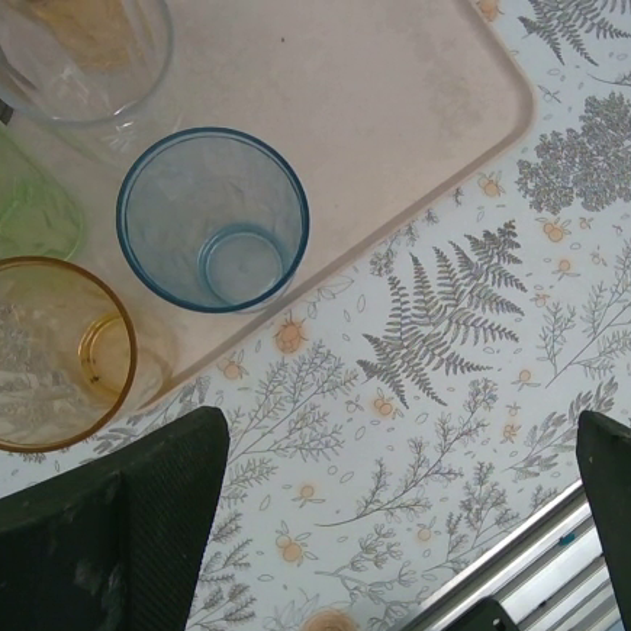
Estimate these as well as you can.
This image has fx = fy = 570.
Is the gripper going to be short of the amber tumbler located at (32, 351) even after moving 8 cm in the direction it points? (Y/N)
Y
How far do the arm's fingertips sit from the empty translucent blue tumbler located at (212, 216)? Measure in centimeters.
approx 26.1 cm
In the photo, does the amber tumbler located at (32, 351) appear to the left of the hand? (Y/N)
Y
